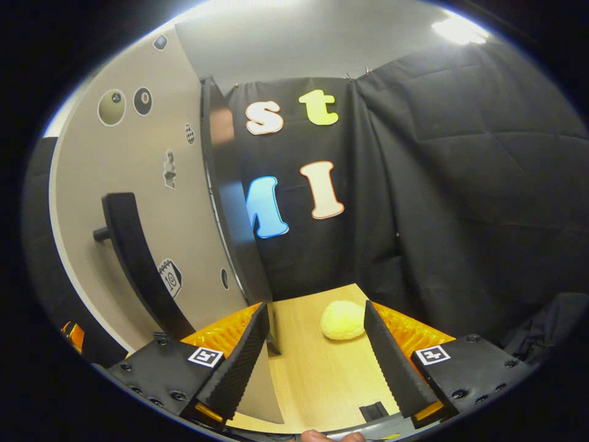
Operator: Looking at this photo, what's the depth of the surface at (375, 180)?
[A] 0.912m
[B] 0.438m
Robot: A
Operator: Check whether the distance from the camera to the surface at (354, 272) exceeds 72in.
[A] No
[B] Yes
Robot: A
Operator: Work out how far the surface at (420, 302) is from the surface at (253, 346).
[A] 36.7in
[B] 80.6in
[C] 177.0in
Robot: A
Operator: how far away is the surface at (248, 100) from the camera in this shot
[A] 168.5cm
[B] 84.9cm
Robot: B
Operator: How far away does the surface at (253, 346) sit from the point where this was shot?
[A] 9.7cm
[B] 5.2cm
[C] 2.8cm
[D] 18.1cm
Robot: A
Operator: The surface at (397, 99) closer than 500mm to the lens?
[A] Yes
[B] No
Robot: B
